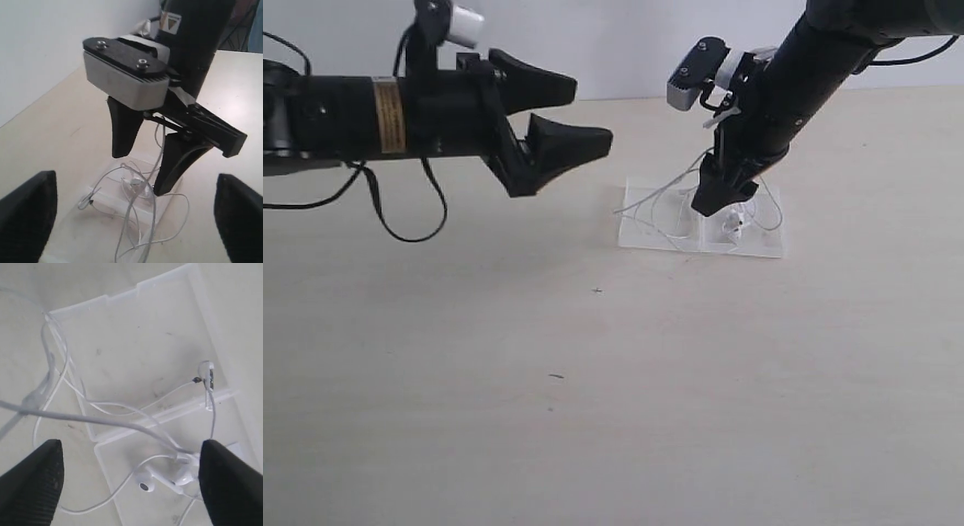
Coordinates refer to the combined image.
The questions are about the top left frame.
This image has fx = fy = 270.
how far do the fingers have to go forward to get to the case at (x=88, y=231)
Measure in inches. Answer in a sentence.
Measured along the approach axis, the fingertips are short of the case at (x=88, y=231) by 6.1 in.
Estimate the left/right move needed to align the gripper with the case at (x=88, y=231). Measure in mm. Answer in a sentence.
The left/right displacement of the case at (x=88, y=231) relative to the tool tip is 59 mm to the left.
